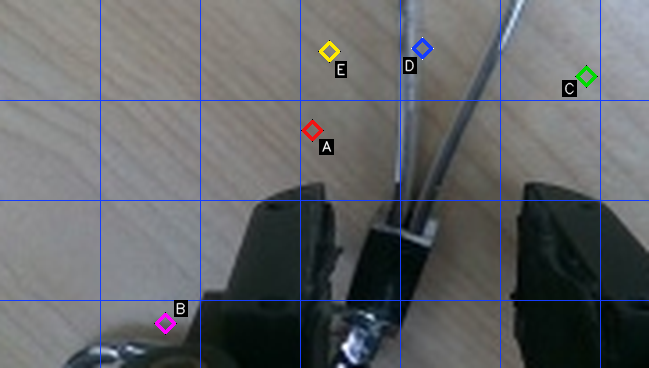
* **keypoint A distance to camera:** 5 inches
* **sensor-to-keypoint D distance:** 4 inches
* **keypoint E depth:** 5 inches
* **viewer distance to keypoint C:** 4 inches
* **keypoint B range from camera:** 5 inches
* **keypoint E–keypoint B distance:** 2 inches
